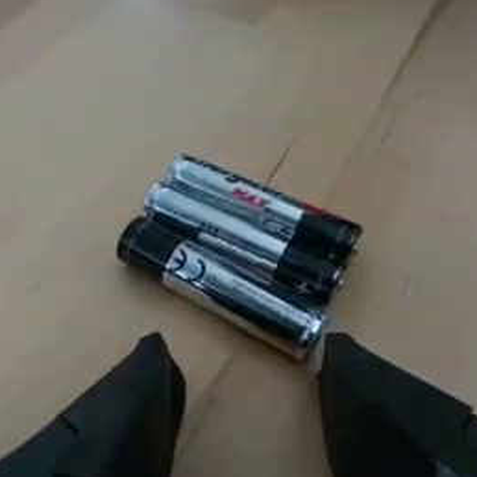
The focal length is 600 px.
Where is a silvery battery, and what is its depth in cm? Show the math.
Location: (220, 232)
Endpoints: (147, 198), (334, 291)
Size in the image = √((334 - 147)² + (291 - 198)²) = 209 px
True size ≈ 3.9 cm
Depth = focal length × true size / size in the image = 600 × 3.9 / 209 = 11.2 cm
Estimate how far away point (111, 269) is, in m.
0.114
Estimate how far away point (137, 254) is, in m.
0.108
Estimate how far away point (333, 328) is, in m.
0.107
